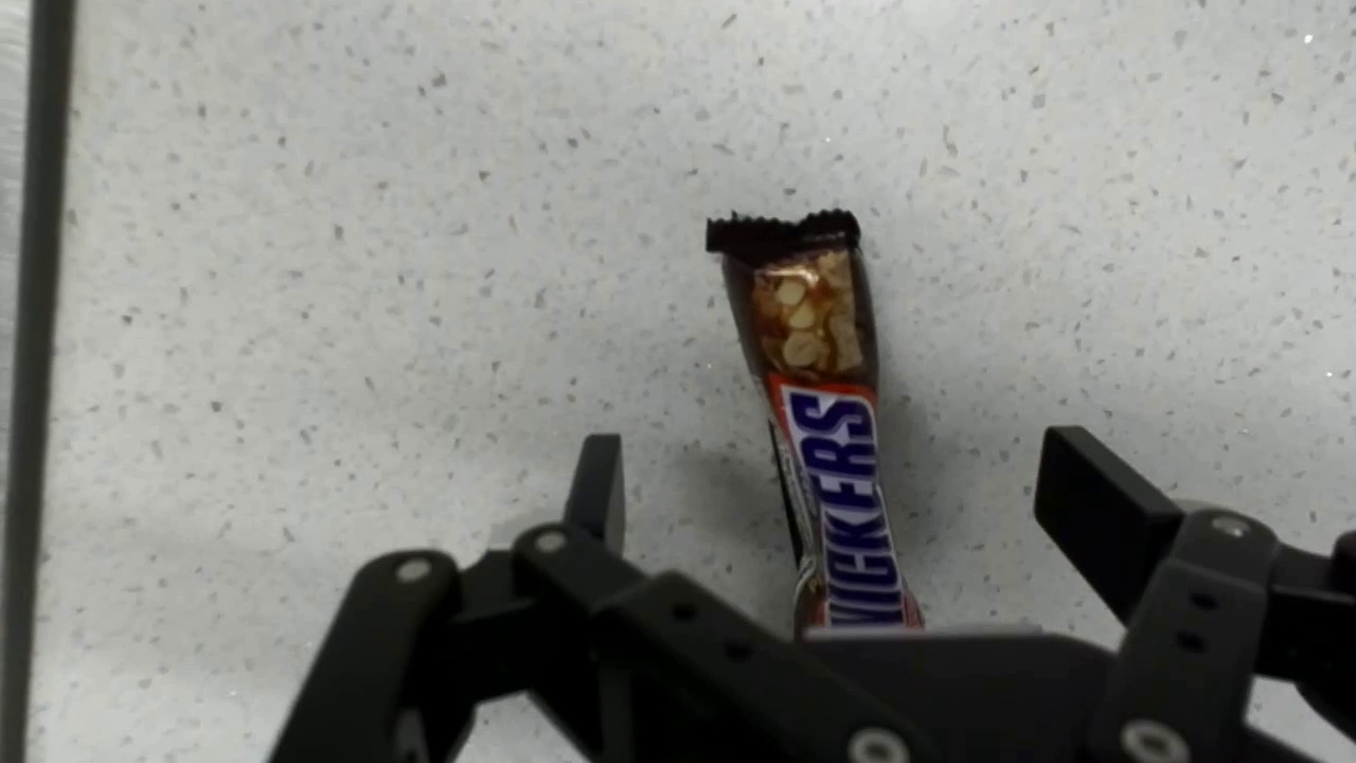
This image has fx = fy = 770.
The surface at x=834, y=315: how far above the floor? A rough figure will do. about 0.02 m
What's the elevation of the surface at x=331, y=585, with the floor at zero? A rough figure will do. about 0.00 m
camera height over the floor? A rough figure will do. about 0.18 m
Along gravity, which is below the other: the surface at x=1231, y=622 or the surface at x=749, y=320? the surface at x=749, y=320
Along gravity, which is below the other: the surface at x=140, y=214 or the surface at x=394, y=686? the surface at x=140, y=214
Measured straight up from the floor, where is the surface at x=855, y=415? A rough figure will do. about 0.03 m
